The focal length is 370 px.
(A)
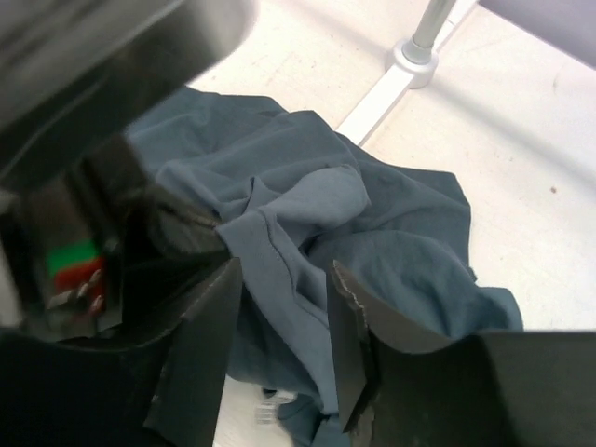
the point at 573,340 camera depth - 3 cm
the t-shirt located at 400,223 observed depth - 34 cm
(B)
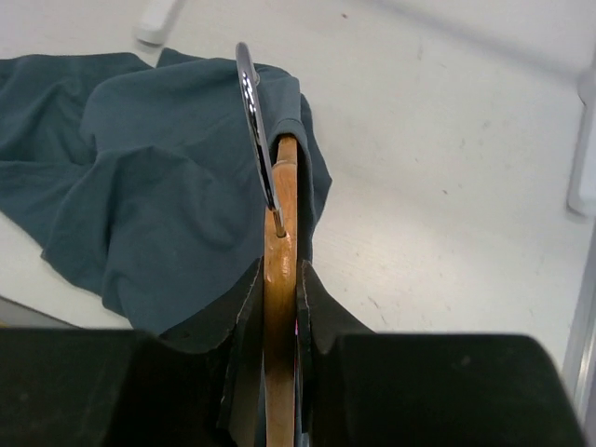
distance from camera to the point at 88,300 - 40 cm
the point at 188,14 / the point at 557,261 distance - 56 cm
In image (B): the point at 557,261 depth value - 44 cm
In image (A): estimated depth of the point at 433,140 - 42 cm
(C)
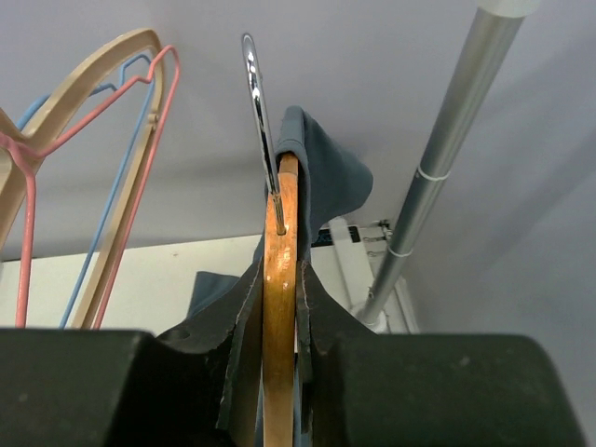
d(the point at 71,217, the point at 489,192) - 57 cm
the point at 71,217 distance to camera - 54 cm
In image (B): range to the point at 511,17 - 50 cm
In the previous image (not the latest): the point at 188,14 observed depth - 47 cm
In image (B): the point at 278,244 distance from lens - 12 cm
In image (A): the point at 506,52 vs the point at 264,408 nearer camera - The point at 264,408
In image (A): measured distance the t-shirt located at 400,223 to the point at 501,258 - 12 cm
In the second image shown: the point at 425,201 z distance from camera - 44 cm
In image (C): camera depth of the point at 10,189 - 17 cm
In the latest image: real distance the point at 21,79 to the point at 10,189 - 26 cm
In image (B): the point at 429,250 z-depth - 43 cm
